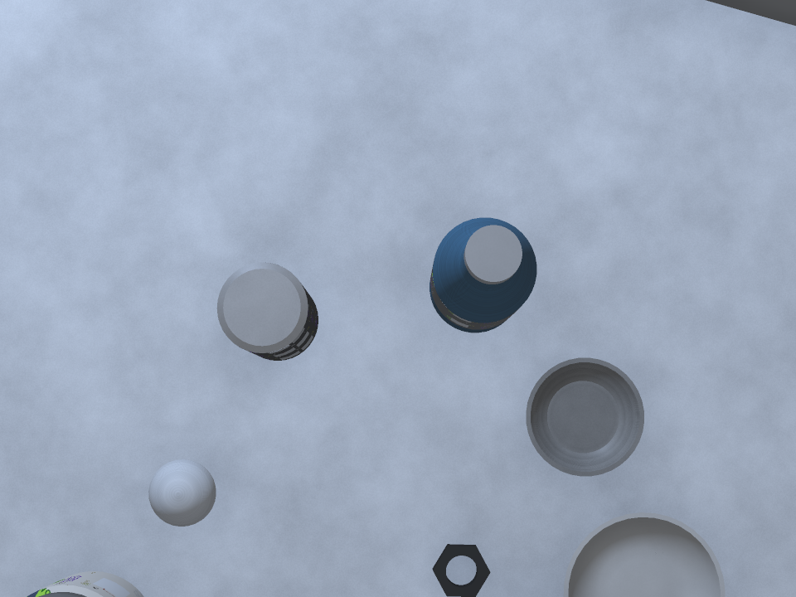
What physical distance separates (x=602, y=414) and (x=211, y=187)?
0.297m

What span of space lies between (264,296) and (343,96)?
20.0 centimetres

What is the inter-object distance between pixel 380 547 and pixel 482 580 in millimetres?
71

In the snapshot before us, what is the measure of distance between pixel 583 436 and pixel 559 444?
0.017 m

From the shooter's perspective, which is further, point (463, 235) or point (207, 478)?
point (207, 478)

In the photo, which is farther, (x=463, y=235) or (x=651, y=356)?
(x=651, y=356)

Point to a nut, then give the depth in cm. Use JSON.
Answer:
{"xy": [468, 587], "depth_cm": 110.5}

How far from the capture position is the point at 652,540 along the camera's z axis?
43.98 inches

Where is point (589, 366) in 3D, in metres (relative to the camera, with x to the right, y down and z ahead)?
(0.124, 0.044, 1.119)

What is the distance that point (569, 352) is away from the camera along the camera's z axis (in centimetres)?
113.2

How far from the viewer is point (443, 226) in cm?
113.8

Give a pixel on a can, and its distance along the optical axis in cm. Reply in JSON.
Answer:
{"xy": [267, 312], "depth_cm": 100.0}

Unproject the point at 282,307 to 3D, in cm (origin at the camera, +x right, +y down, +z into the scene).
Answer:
(-6.7, 0.5, 100.0)

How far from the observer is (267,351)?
1002 millimetres

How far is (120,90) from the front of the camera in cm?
114.5

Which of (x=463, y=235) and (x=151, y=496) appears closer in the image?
(x=463, y=235)

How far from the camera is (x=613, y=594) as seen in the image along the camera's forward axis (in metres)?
1.117

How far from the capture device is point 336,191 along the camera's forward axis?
44.89 inches

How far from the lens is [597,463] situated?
1.117m
